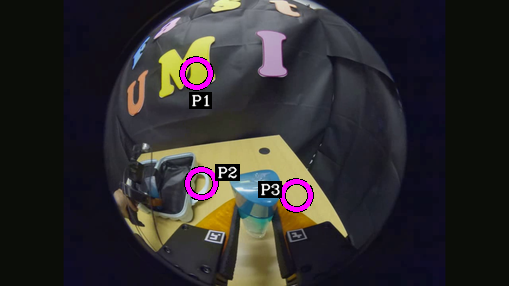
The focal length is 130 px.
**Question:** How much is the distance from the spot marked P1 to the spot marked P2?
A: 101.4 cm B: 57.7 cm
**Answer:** B: 57.7 cm

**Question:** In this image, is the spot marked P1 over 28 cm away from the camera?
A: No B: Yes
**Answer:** B: Yes

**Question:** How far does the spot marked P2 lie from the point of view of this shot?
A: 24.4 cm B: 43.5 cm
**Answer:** B: 43.5 cm

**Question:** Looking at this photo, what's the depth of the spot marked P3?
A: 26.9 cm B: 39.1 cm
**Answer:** B: 39.1 cm

